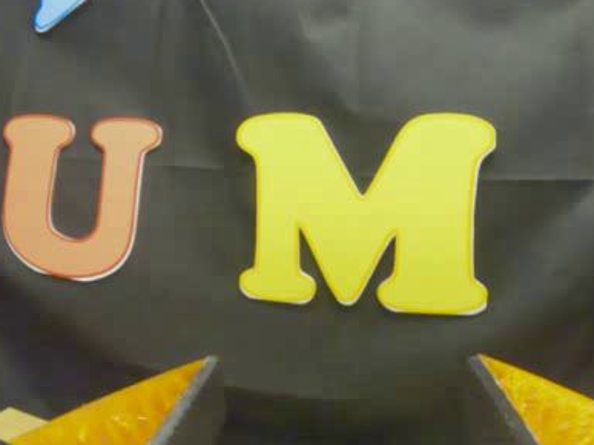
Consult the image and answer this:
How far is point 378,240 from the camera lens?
64.4 centimetres

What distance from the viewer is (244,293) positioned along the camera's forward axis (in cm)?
70.5

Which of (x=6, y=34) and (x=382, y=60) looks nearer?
(x=382, y=60)

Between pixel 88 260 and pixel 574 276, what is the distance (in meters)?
0.716

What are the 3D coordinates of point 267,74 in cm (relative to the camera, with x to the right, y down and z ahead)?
(-4.4, -23.4, 66.4)

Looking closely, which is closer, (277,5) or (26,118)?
(277,5)

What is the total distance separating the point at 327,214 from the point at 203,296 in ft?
0.771

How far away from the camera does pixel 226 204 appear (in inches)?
27.55

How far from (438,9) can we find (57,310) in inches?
31.68

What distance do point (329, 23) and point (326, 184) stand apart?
254mm

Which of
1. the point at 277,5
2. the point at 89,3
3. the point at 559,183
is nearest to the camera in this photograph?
the point at 559,183

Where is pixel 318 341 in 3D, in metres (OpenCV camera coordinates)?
(0.028, 0.194, 0.689)

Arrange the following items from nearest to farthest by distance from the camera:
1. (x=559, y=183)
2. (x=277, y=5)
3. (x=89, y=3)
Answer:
(x=559, y=183) < (x=277, y=5) < (x=89, y=3)

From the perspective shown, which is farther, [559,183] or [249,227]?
[249,227]

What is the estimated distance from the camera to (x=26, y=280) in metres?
0.772

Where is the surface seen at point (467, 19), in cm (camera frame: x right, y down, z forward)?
(22.8, -30.7, 58.3)

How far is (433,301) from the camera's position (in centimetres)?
63.7

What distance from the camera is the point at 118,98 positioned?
72.6 centimetres

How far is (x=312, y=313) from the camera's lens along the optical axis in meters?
0.685

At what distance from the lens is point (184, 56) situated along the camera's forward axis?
70.2 centimetres

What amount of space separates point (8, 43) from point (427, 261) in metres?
0.867

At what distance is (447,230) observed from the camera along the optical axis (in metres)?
0.617

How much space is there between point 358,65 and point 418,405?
56.3cm
